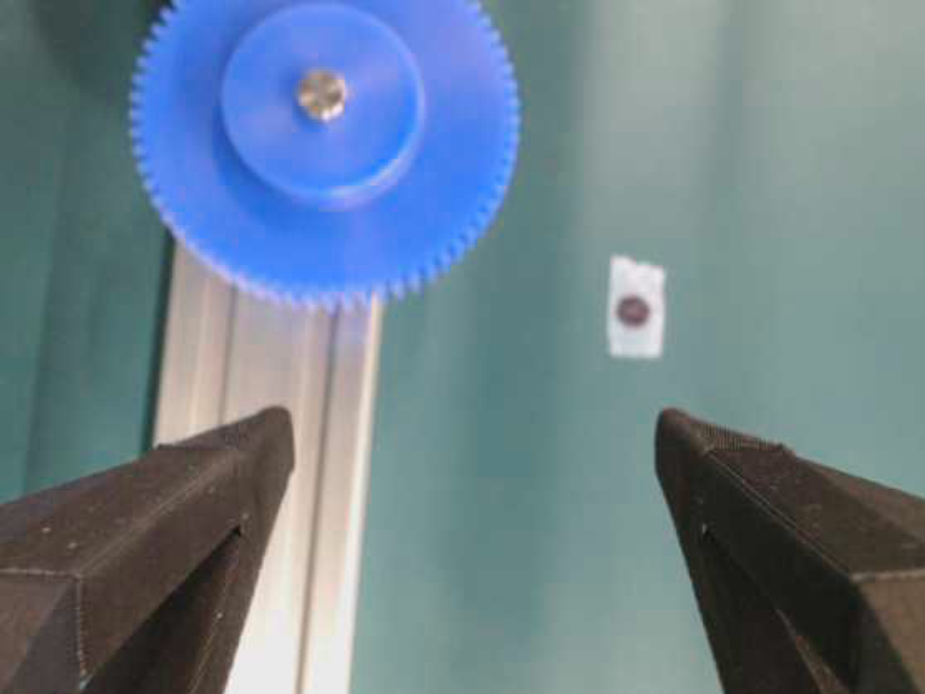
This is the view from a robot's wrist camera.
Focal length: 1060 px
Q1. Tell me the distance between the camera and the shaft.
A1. ~10.0 inches

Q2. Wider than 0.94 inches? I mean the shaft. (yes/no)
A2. No

